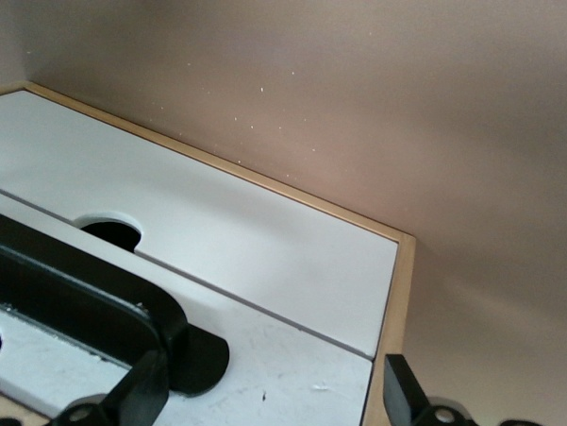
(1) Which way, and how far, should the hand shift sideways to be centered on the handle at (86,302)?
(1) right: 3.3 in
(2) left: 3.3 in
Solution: 2
